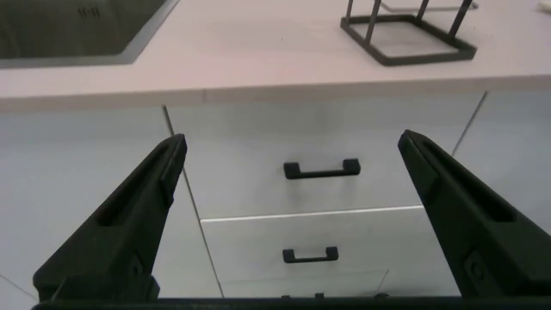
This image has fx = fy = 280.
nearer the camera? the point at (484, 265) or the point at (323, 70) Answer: point at (484, 265)
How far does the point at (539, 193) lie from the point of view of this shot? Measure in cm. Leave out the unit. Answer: 47.4
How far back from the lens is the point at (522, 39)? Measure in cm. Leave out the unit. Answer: 38.3
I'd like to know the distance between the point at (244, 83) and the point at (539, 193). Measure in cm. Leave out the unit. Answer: 53.4
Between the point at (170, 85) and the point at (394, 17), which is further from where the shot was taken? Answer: point at (394, 17)
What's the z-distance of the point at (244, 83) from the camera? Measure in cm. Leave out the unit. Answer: 28.0
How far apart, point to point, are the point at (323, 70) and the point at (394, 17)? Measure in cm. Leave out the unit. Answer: 21.6
